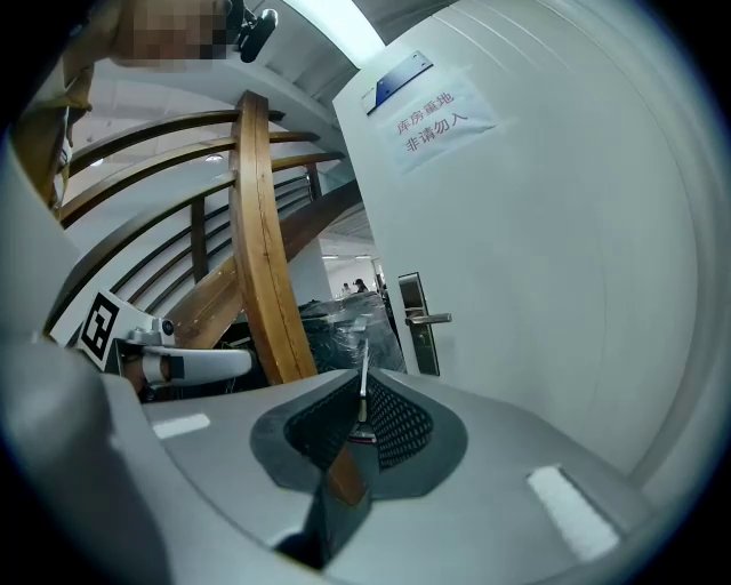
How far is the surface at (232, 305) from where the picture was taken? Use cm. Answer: Somewhere near 55.3 cm.
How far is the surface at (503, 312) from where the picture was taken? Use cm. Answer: Somewhere near 33.8 cm.
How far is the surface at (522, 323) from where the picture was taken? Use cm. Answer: Somewhere near 30.7 cm.
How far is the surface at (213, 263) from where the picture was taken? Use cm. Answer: Somewhere near 143.2 cm.
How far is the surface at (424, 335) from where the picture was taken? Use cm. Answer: Somewhere near 49.9 cm.
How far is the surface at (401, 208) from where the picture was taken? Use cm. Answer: Somewhere near 47.1 cm.
